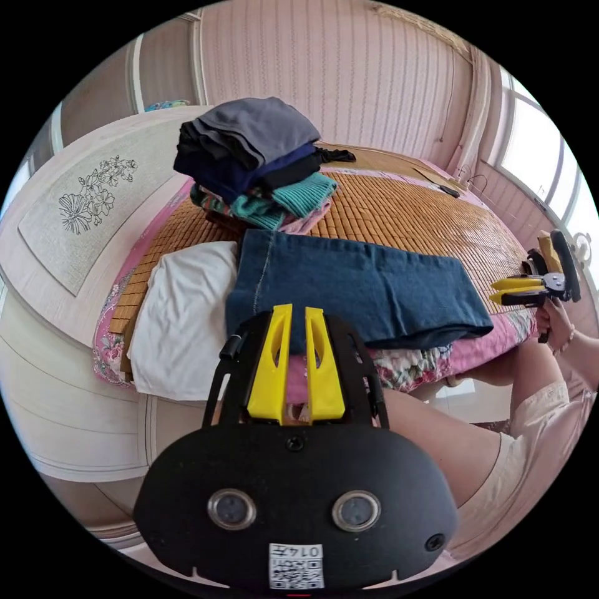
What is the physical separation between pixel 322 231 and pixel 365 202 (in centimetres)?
28.6

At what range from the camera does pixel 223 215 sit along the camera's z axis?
0.415 meters

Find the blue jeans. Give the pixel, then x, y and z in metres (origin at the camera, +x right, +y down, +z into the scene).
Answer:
[355, 293], at (0.104, -0.023, 0.330)

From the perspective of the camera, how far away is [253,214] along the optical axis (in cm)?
33.9

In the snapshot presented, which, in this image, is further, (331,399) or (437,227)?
(437,227)

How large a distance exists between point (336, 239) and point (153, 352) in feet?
1.520

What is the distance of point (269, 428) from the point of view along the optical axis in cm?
4.9

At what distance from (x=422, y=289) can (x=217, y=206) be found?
20.81 inches

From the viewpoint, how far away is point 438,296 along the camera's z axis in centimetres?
32.0

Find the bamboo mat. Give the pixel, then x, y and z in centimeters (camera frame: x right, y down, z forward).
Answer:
[399, 218], at (36.1, -32.1, 54.8)

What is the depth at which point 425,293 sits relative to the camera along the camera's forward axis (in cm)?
32.5

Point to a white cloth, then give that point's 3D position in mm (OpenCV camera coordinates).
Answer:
(181, 312), at (-250, 14, 314)

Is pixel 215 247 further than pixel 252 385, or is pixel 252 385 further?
pixel 215 247

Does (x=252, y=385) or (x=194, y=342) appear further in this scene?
(x=194, y=342)

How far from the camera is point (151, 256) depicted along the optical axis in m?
0.465

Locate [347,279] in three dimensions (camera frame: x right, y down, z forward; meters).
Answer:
(0.091, -0.052, 0.346)

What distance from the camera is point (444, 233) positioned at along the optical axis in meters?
0.528

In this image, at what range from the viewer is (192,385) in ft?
0.866

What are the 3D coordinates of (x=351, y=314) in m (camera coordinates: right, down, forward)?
(0.088, 0.017, 0.305)

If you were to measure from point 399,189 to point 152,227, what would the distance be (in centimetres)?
118.8

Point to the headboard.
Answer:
[81,206]
